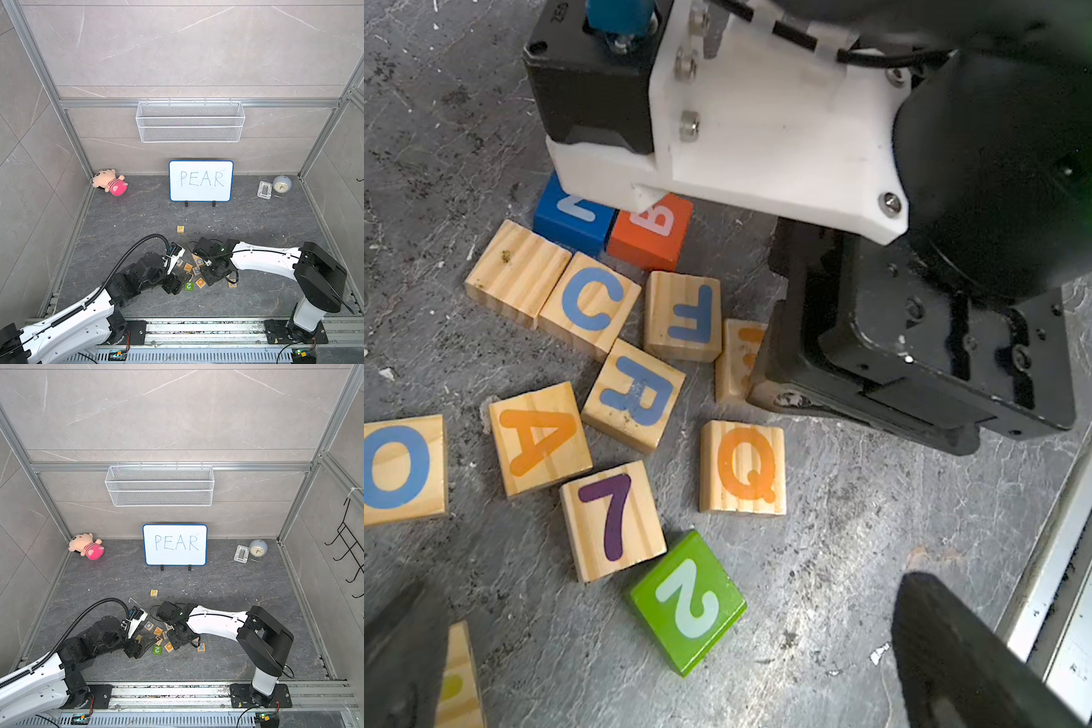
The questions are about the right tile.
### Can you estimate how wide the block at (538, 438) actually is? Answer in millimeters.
30 millimeters

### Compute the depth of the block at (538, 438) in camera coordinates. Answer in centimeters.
19.6 centimeters

